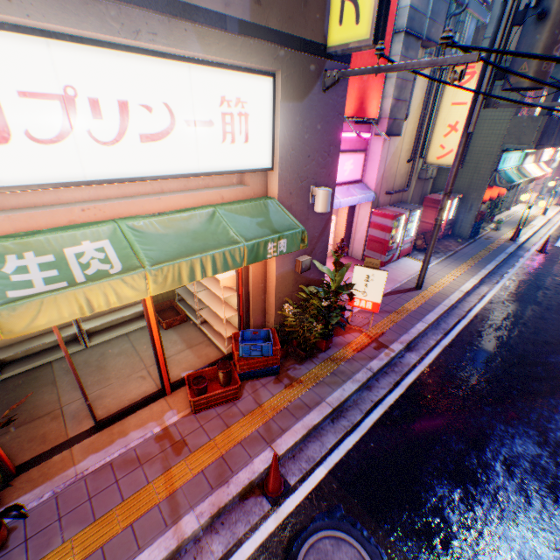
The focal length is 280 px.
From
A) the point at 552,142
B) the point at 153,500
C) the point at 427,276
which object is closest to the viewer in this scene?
the point at 153,500

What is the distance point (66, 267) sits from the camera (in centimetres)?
299

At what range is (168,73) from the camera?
10.8 feet

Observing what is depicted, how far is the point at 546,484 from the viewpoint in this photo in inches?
176

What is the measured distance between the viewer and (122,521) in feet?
12.2

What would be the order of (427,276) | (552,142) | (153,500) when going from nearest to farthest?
(153,500)
(427,276)
(552,142)

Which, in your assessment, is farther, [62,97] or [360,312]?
[360,312]

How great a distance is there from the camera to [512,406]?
5754 millimetres

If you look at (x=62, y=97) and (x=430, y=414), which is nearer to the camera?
(x=62, y=97)

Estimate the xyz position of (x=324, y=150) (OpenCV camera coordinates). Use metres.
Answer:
(0.83, -2.42, 5.25)

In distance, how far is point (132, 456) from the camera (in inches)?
175

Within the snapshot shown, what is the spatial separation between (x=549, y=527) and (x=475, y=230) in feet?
44.8

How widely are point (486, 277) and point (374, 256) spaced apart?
4.42 meters

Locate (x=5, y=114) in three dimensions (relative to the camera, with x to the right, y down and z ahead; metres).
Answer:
(-2.52, -1.52, 2.57)

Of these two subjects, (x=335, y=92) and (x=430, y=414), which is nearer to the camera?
(x=335, y=92)

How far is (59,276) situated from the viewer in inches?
114

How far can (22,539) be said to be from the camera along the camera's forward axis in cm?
352

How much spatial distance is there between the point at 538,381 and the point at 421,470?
4066 mm

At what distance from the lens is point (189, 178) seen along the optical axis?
4.32 meters

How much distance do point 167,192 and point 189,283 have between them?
1.58 metres

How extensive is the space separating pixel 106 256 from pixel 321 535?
15.0 feet

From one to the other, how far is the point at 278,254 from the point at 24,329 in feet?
10.2

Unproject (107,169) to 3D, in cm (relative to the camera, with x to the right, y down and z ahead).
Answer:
(-200, -128, 323)
